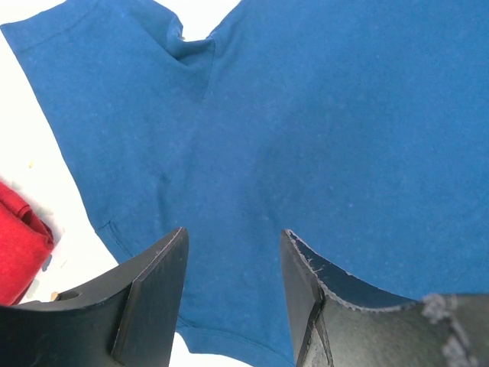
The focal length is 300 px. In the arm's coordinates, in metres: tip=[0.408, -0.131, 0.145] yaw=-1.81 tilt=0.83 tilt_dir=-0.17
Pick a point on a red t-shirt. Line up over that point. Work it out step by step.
Red t-shirt: pixel (19, 252)
Going straight down, the gripper lands at: (248, 209)
Offset right in the image ≈ -0.175 m
Offset up in the image ≈ -0.029 m
Image right, in the arm's axes = (cos(yaw), sin(yaw)) = (cos(-1.81), sin(-1.81)) = (-0.237, -0.972)
Image up, in the arm's axes = (-sin(yaw), cos(yaw)) = (0.972, -0.237)
Move = offset right · image right + offset up · image up = -0.175 · (-0.237, -0.972) + (-0.029) · (0.972, -0.237) = (0.013, 0.177) m
Target = tip + move = (0.408, -0.131) + (0.013, 0.177) = (0.421, 0.046) m
Length of the move = √(0.013² + 0.177²) = 0.177 m
Lined up already (within 0.02 m)? 0.177 ≥ 0.02, so no
